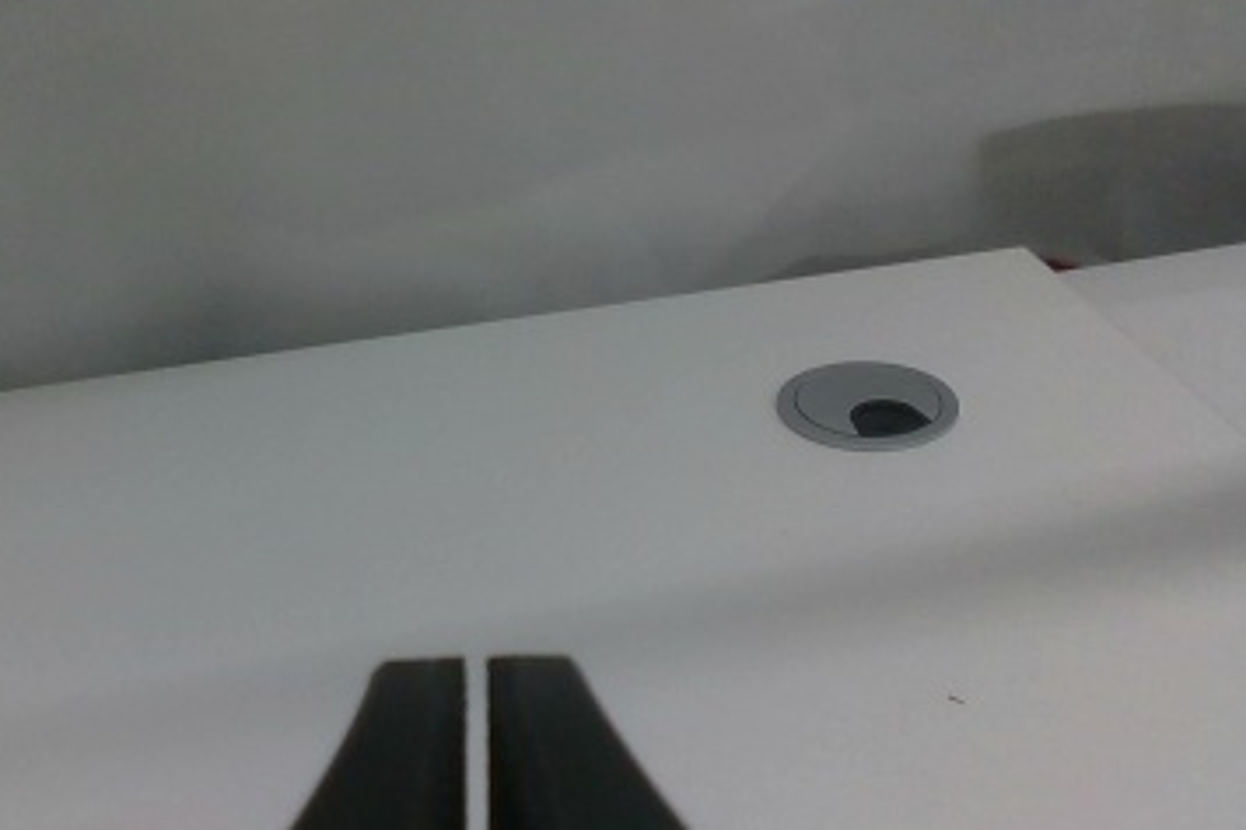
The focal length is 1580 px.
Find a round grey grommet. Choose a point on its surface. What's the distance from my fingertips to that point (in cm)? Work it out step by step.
Where the fingertips would meet: at (499, 789), depth ≈ 11.9 cm
Round grey grommet: at (855, 404), depth ≈ 52.4 cm
Forward = object depth − fingertip depth = 52.4 − 11.9 = 40.5 cm
Right of the fingertips ≈ 14.3 cm
Down from the fingertips ≈ -1.8 cm
Total distance = √(forward² + right² + down²) = √(40.5² + 14.3² + (-1.8)²) = 43.0 cm
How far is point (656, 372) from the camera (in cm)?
55.8
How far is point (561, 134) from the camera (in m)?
0.608
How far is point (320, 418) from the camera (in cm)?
54.9
